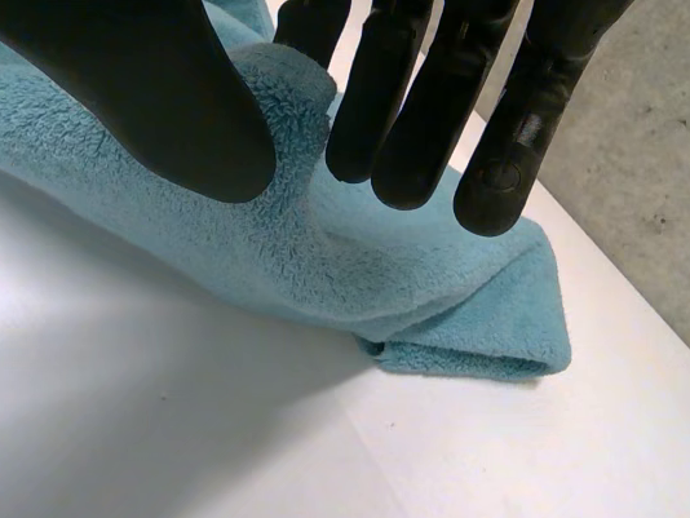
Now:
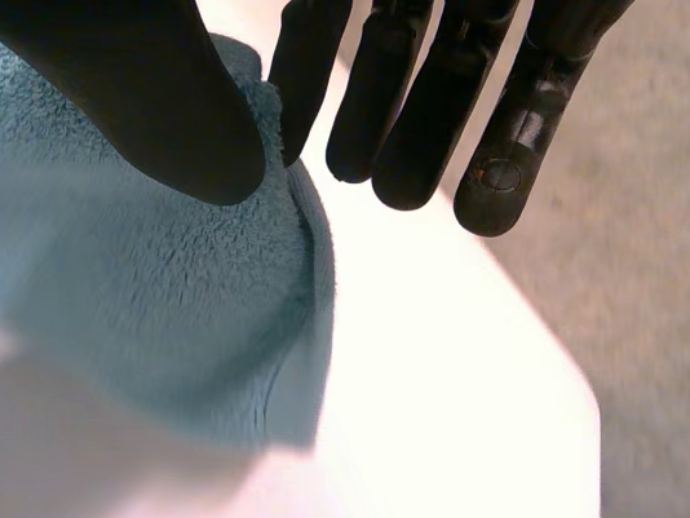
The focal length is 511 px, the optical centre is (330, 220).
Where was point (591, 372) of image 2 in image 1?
out of view
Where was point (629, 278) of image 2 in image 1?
out of view
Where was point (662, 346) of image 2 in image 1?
out of view
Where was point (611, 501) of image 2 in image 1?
out of view
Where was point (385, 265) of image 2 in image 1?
[653, 428]
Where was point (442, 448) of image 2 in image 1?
out of view
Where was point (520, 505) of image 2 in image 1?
out of view
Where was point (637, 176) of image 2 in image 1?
out of view
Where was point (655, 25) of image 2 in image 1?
out of view
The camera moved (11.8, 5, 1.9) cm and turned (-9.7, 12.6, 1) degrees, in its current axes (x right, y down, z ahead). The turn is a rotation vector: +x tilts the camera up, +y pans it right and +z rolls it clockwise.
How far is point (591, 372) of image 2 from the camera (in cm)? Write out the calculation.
Same point in image 1: out of view, so can't triangulate
Estimated depth ≈ 65.8 cm
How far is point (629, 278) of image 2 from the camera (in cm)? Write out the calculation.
Same point in image 1: out of view, so can't triangulate
Estimated depth ≈ 60.9 cm
